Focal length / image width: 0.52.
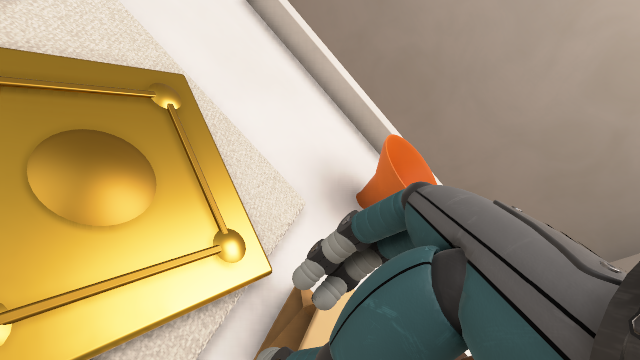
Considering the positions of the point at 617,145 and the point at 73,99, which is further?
the point at 617,145

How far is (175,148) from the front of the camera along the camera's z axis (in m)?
0.291

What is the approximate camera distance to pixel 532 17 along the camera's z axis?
1.608 m

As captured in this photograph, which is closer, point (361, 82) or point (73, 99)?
point (73, 99)

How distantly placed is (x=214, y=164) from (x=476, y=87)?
73.01 inches

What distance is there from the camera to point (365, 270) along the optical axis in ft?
0.523

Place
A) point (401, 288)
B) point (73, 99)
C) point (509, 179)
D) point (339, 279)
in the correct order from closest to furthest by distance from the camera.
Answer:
point (401, 288), point (339, 279), point (73, 99), point (509, 179)

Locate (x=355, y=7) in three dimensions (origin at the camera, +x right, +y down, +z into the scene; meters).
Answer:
(0.194, -0.941, 1.851)

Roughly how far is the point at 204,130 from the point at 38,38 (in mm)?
140

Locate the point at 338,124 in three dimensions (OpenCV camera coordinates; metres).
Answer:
(0.031, -0.094, 0.573)

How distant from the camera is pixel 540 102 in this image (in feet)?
5.784

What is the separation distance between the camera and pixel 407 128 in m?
2.072

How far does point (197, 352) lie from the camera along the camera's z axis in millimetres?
231

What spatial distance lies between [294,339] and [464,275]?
0.238 metres

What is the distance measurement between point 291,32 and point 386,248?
1.674ft

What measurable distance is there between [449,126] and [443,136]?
2.74 inches

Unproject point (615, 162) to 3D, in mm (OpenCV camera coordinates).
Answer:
(1546, -92, 1775)

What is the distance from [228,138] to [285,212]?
0.098 metres

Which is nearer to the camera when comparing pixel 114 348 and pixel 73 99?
pixel 114 348

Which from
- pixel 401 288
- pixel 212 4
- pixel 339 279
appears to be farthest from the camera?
pixel 212 4

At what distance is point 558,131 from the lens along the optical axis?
1.798 m

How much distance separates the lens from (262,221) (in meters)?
0.329

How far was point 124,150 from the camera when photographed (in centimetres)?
25.2
